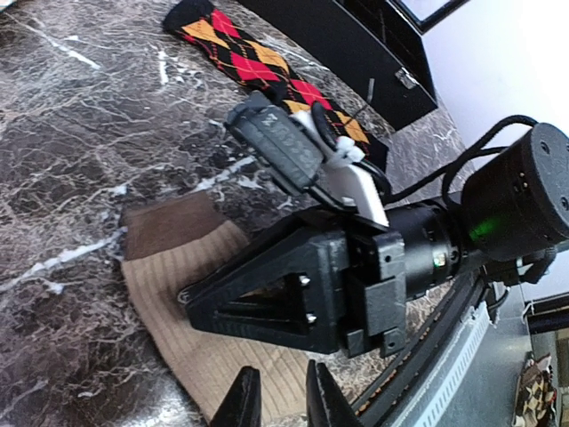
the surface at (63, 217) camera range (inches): 5.8
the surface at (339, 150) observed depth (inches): 5.2
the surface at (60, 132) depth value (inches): 6.2
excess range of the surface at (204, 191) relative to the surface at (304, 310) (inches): 2.5
